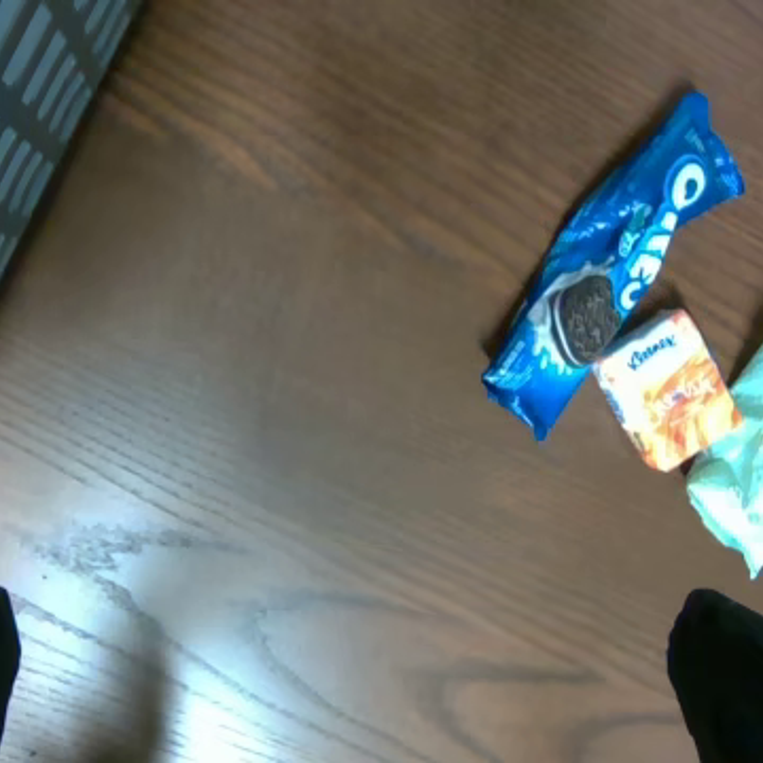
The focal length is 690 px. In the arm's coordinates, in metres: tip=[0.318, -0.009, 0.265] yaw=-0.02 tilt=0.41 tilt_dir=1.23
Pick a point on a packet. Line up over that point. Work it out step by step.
Packet: at (681, 176)
Going straight down, the gripper lands at: (267, 412)
Gap right in the picture: about 0.204 m
Gap up in the picture: about 0.122 m
Picture right, in the arm's axes = (cos(yaw), sin(yaw)) = (cos(-0.02), sin(-0.02)) = (1.000, -0.020)
Picture up, in the arm's axes = (-sin(yaw), cos(yaw)) = (0.020, 1.000)
Move = gap right * picture right + gap up * picture up = 0.204 * (1.000, -0.020) + 0.122 * (0.020, 1.000) = (0.206, 0.118) m
New position = tip + move = (0.318, -0.009) + (0.206, 0.118) = (0.524, 0.109) m
Length of the move = sqrt(0.206^2 + 0.118^2) = 0.237 m
Lined up before the move (within 0.02 m)? 0.237 >= 0.02, so no
